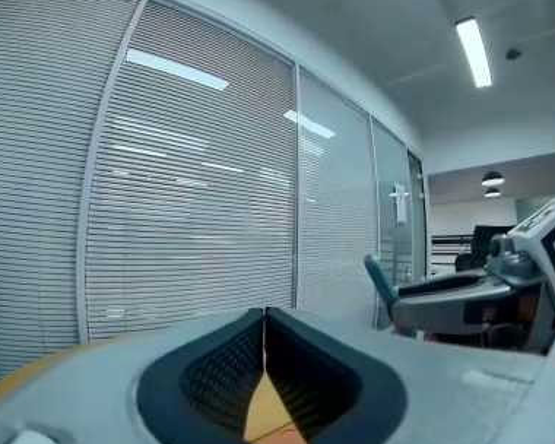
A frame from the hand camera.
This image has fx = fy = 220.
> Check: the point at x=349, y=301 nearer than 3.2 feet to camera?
no
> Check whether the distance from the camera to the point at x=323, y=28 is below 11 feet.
yes
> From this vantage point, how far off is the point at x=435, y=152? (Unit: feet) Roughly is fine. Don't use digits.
eleven feet
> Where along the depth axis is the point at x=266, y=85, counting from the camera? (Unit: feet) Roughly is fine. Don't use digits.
four feet
